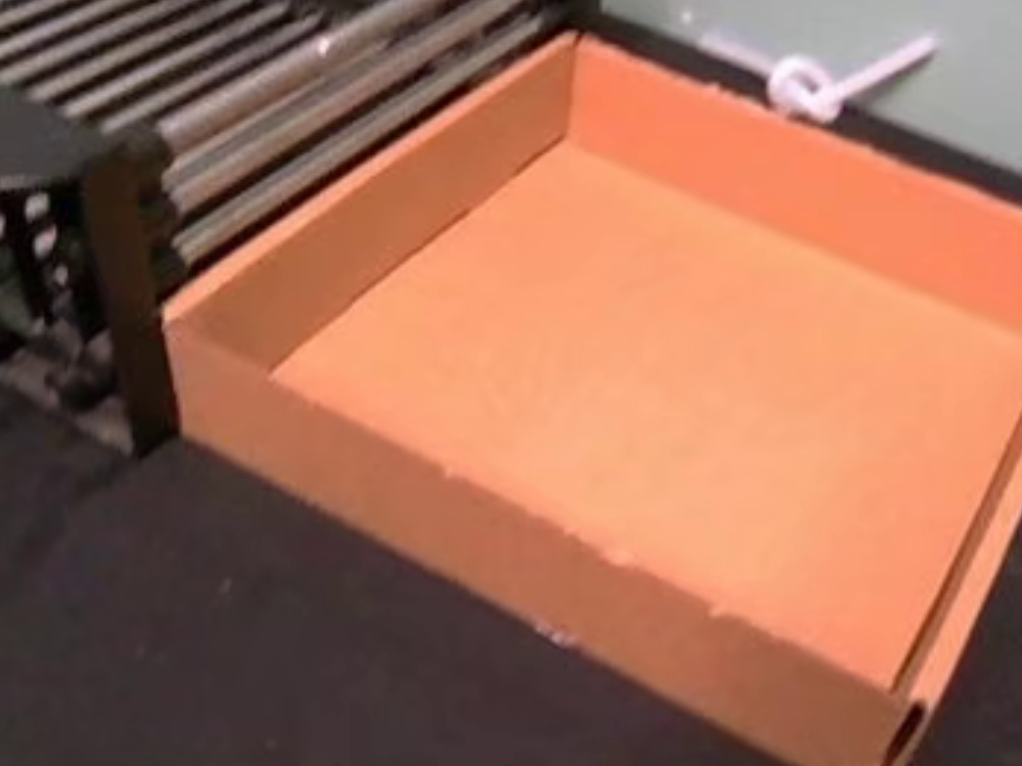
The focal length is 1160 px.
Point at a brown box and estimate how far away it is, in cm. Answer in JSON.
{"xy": [671, 368], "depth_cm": 34.6}
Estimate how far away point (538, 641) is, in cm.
27.2
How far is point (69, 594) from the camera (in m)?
0.265
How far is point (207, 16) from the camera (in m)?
0.436
